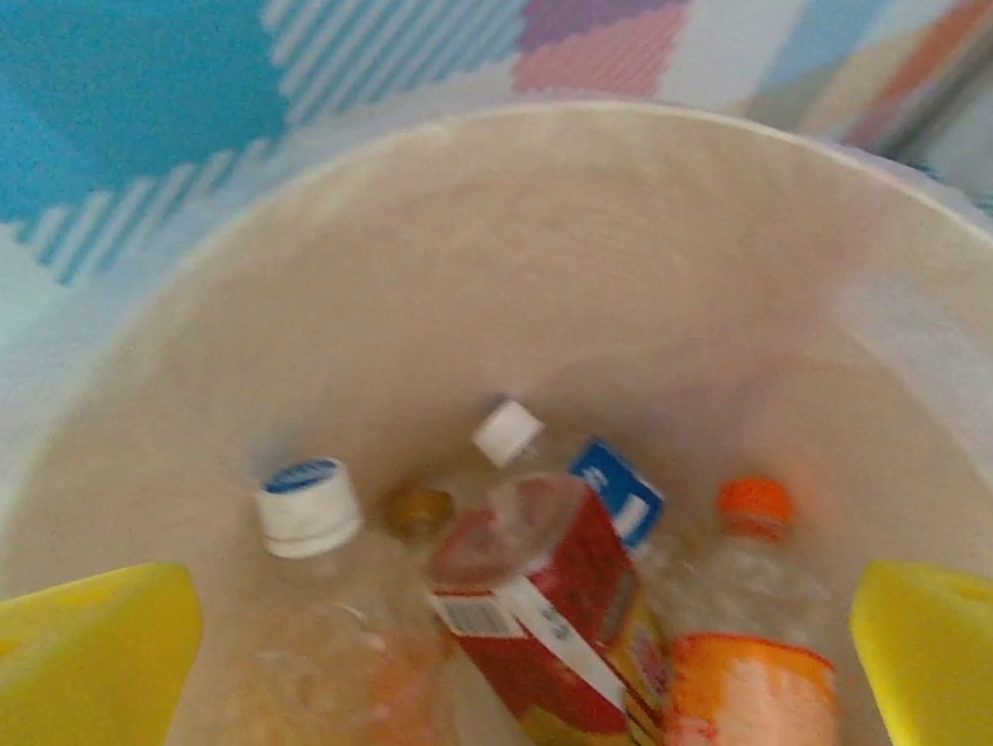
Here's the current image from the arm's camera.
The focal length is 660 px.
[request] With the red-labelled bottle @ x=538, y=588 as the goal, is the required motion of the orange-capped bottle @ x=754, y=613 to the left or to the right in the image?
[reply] Left
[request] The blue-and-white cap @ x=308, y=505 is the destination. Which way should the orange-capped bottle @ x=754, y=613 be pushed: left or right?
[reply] Left
